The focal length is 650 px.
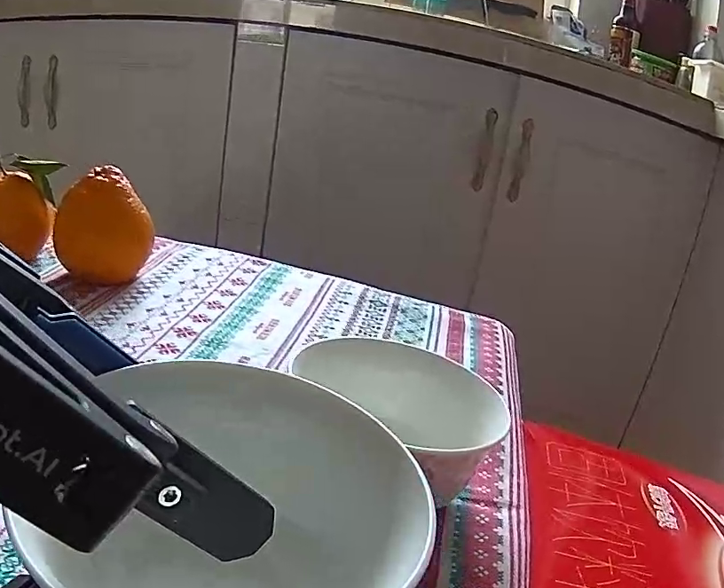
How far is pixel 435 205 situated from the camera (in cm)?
113.1

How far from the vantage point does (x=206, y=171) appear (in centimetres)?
114.6

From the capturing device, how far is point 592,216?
3.612 ft

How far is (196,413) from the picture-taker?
0.585ft

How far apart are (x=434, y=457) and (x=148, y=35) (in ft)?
3.39

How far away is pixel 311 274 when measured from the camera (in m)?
0.60

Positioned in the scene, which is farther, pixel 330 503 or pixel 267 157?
pixel 267 157

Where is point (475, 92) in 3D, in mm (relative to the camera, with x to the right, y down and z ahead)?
(196, -336, 1056)

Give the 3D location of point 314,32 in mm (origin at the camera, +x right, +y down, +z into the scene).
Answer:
(-59, -440, 1047)

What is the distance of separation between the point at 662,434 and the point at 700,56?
0.75 metres

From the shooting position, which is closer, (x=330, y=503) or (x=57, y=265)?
(x=330, y=503)

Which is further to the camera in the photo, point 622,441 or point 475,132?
point 622,441

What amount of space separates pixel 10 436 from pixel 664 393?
3.903 ft

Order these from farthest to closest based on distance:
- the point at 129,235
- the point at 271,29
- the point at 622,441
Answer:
the point at 622,441
the point at 271,29
the point at 129,235

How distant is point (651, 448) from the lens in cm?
108.9

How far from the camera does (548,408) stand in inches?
48.22

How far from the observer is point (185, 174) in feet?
3.77

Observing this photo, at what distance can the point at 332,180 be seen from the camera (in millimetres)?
1133

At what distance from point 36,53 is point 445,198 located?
0.79 meters

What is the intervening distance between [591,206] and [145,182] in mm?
788

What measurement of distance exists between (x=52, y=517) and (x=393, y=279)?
1.10 metres

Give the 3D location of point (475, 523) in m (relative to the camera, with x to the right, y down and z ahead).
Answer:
(0.060, 0.112, 0.316)

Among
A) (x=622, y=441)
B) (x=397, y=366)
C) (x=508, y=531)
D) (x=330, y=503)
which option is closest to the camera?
(x=330, y=503)
